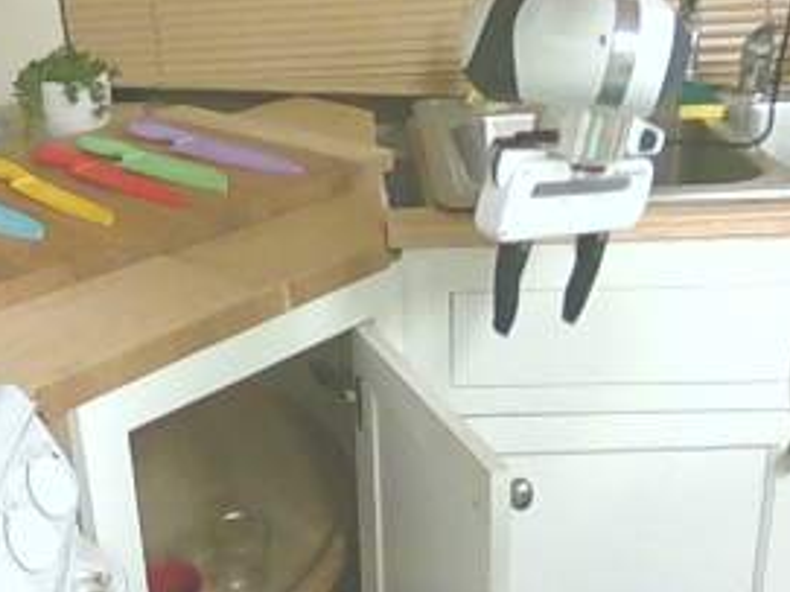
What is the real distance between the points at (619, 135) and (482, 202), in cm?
13.3
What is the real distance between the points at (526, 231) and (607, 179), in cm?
10.6
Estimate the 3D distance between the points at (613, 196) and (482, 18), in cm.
27.1
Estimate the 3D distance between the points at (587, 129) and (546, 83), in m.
0.112
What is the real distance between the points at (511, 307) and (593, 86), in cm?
24.5
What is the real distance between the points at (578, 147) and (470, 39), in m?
0.164
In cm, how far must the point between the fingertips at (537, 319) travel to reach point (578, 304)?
4.5
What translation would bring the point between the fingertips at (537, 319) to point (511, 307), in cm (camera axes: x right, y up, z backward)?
-3.5, 1.3, 4.4
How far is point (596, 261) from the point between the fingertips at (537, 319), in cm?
8.0
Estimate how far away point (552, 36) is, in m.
0.892
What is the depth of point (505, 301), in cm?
107.0
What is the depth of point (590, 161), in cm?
102.4
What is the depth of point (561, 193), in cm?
103.4
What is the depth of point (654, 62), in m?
0.886
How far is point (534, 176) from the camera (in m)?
1.007
